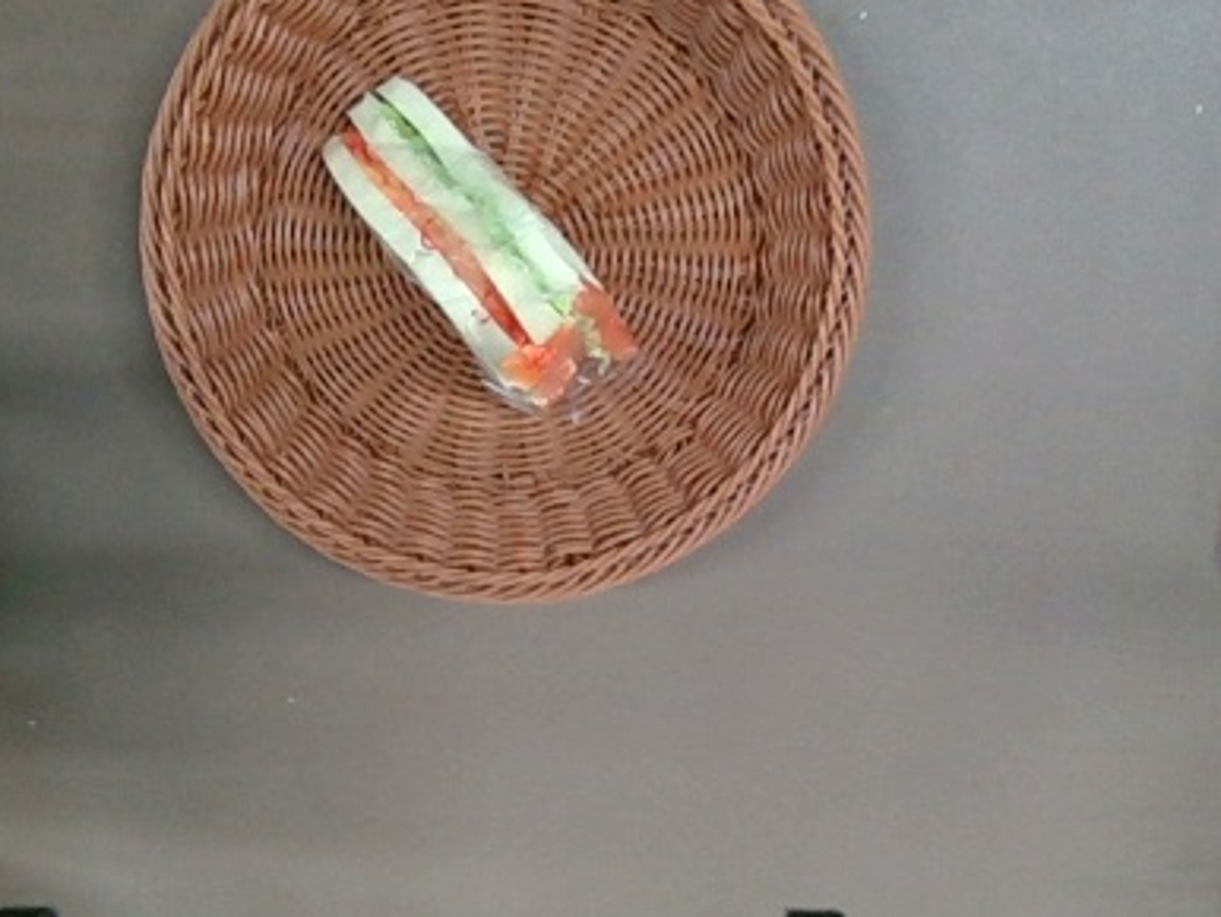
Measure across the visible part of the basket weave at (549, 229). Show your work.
Real size ≈ 29.1 cm
Opposite edges: (143, 229), (868, 229)
Apparent size = 868 - 143 = 725 px
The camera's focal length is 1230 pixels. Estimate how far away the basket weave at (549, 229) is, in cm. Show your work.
Depth = focal length × real size / apparent size = 1230 × 29.1 / 725 = 49.4 cm
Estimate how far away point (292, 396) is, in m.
0.552
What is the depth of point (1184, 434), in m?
0.558
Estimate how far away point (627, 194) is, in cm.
52.2
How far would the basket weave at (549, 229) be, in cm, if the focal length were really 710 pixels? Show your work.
Depth = focal length × real size / apparent size = 710 × 29.1 / 725 = 28.5 cm
